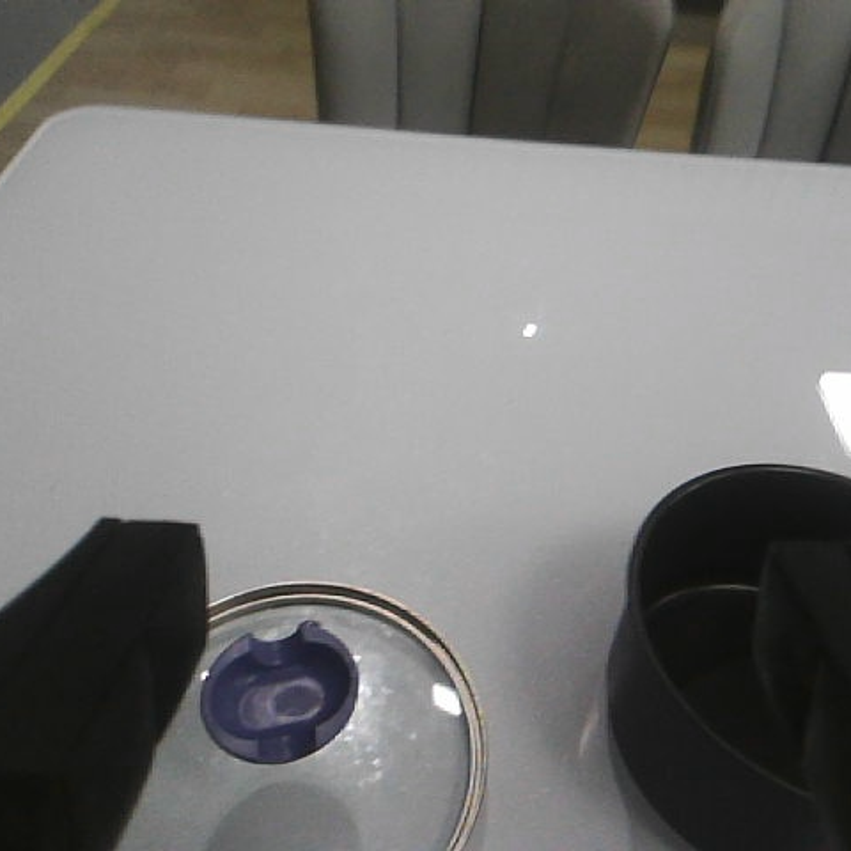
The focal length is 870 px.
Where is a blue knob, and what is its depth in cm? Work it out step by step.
Location: (273, 694)
Endpoints: (201, 713), (357, 678)
Size in pixels = sqrt((357 - 201)^2 + (713 - 678)^2) = 160 px
Real size: about 6.0 cm
Depth = focal length * real size / size in pixels = 870 * 6.0 / 160 = 32.6 cm
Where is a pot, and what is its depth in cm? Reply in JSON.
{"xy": [665, 745], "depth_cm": 34.5}
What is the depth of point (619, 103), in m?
1.212
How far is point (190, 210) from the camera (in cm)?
70.6
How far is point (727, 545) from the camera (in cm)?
44.3
